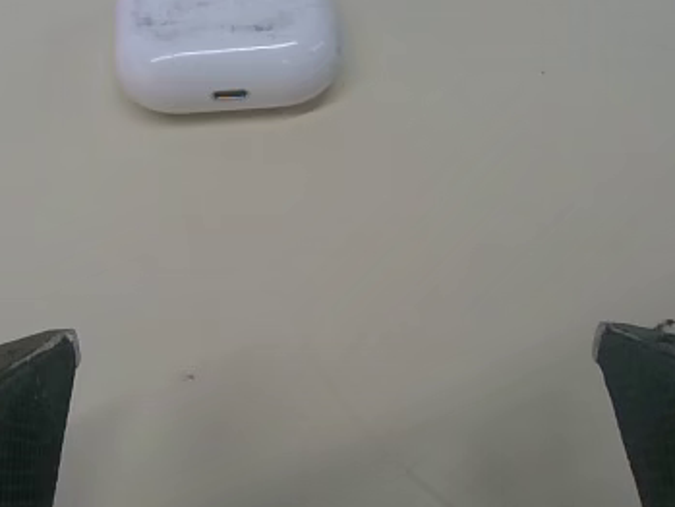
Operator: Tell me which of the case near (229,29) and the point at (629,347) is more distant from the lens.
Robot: The case near (229,29).
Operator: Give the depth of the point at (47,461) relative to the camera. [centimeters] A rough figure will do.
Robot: 8 cm.
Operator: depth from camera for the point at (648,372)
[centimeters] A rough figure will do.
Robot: 9 cm.
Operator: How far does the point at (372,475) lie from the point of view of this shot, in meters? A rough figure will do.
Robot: 0.12 m.
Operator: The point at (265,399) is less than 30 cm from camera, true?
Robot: Yes.
